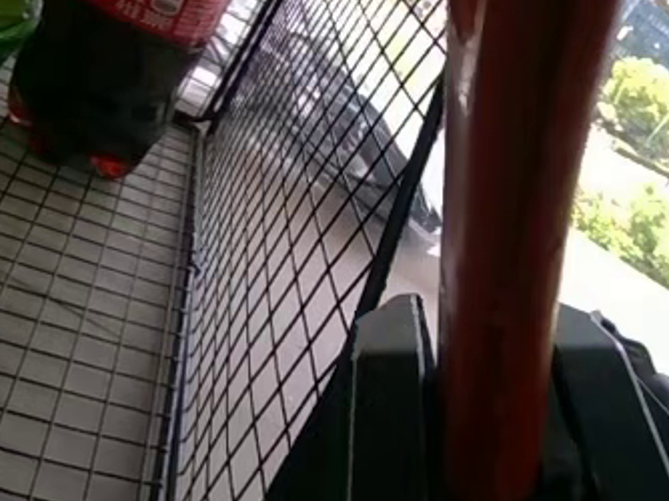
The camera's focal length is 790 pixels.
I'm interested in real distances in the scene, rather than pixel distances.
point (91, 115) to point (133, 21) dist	4.1 cm
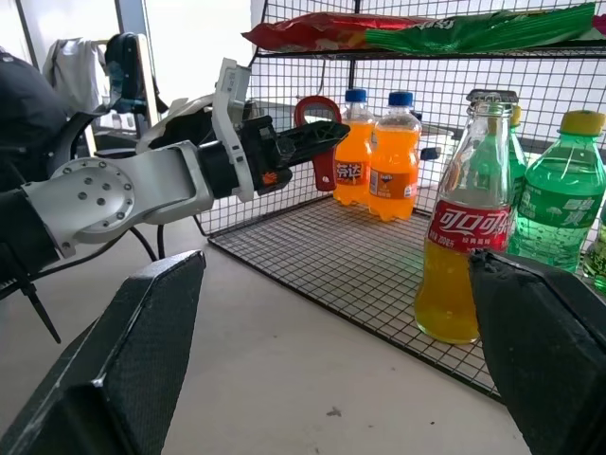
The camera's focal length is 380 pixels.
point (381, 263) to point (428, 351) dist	12.5 cm
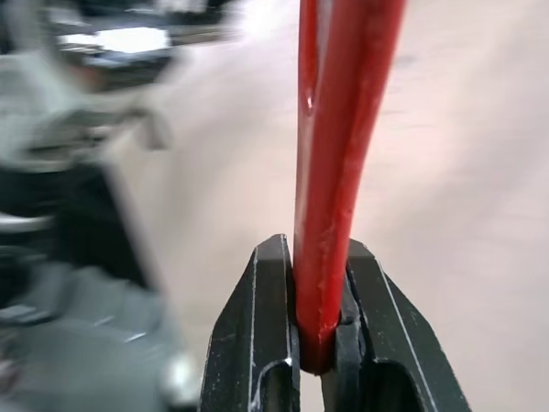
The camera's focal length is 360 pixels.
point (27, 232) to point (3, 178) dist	5.8 cm
